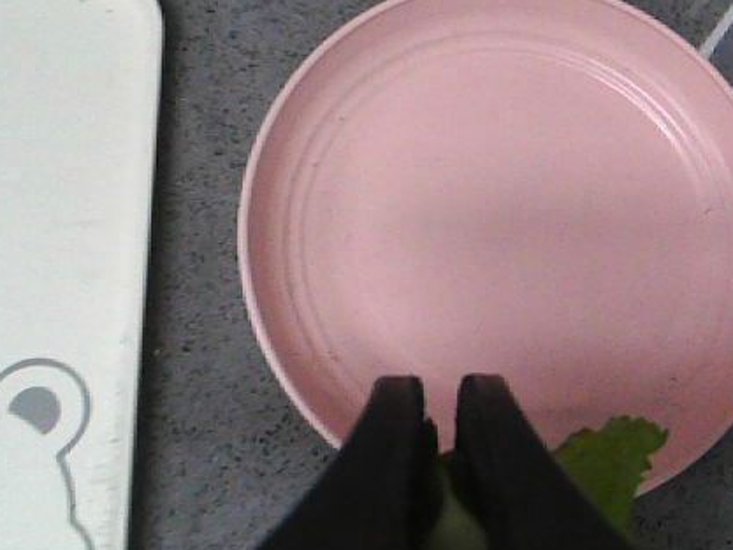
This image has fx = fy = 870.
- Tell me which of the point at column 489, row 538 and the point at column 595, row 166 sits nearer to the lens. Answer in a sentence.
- The point at column 489, row 538 and the point at column 595, row 166 differ in depth, and the closer of them is the point at column 489, row 538.
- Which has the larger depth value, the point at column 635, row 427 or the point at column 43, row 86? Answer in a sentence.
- Between the point at column 635, row 427 and the point at column 43, row 86, the object deeper in the scene is the point at column 43, row 86.
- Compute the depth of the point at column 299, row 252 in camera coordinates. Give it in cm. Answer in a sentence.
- The estimated depth of the point at column 299, row 252 from the camera is 32.3 centimeters.
